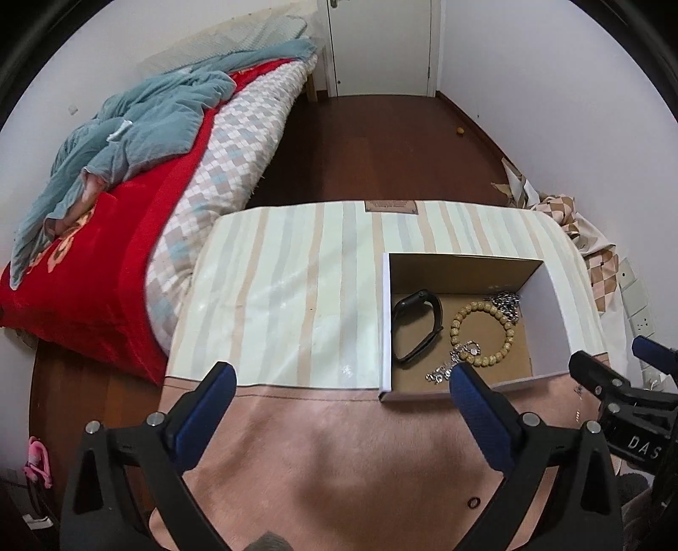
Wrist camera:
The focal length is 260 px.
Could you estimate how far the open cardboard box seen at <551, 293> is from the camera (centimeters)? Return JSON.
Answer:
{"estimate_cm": 19.6}
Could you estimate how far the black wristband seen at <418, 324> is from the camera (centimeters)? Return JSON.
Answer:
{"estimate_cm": 26.1}
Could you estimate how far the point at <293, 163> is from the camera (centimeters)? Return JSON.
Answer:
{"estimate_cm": 120.6}
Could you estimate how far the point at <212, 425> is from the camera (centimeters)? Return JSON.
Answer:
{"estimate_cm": 7.9}
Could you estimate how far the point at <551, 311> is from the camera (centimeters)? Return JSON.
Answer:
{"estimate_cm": 19.5}
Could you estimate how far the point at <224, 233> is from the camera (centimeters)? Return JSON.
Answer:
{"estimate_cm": 35.0}
